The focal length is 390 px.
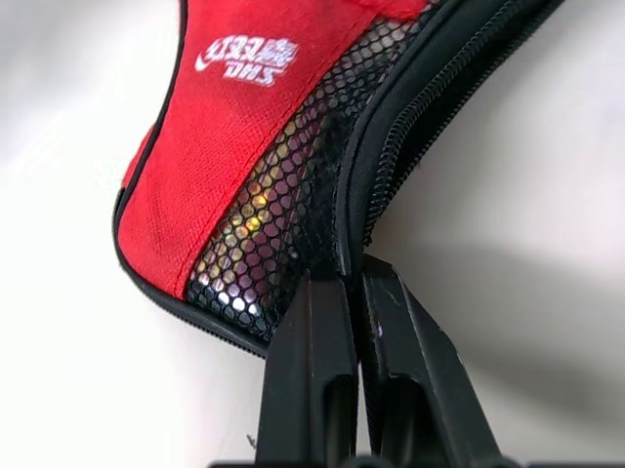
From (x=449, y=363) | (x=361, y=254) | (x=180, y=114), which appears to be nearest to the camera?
(x=449, y=363)

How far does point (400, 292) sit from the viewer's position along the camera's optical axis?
2.97 inches

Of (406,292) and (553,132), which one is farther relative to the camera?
(553,132)

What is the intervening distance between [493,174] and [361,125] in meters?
0.047

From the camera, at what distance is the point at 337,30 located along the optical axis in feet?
0.371

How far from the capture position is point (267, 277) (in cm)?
10.1

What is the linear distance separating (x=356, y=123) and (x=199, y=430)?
0.119m

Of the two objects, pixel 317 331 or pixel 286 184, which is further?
pixel 286 184

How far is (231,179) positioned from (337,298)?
53 mm

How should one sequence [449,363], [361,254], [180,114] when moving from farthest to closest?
[180,114] → [361,254] → [449,363]

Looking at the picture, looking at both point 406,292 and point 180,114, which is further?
point 180,114

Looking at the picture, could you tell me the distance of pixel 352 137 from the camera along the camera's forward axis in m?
0.097

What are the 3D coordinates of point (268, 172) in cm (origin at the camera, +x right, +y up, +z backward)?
(-1.1, 1.7, -10.7)

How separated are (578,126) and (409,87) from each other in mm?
55

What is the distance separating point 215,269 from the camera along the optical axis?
0.350 feet

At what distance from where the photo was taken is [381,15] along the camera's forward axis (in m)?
0.113

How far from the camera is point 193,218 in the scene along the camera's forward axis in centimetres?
11.3

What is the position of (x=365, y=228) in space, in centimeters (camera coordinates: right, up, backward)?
(1.4, 0.1, -9.3)

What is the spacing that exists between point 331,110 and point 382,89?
0.015 meters

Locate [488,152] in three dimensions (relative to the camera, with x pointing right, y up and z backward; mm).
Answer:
(55, 25, -116)

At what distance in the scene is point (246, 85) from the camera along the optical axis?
0.379 feet

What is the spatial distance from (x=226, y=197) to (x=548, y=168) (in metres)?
0.094

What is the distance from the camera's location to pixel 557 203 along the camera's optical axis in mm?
110
